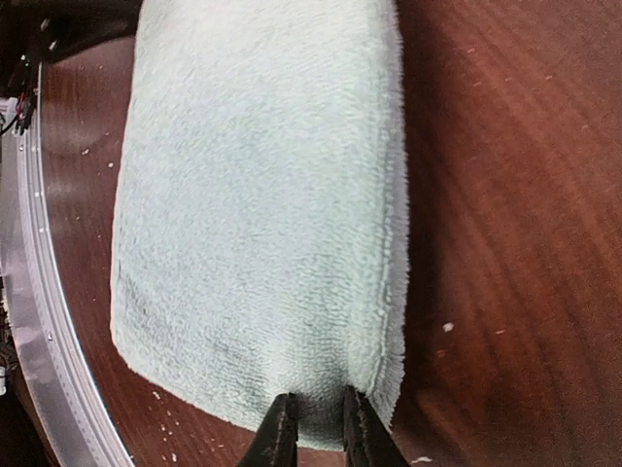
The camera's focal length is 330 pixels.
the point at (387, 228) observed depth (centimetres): 8.6
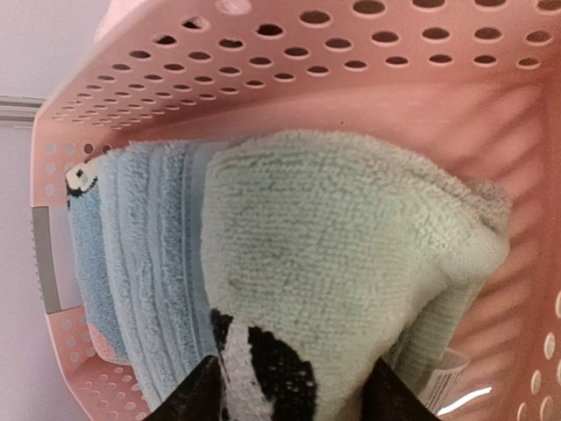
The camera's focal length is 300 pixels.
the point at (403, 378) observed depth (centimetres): 8.0
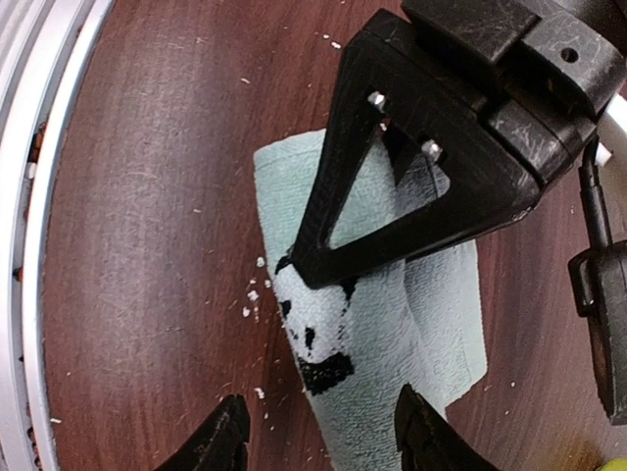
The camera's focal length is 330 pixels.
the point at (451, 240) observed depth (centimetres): 7.8
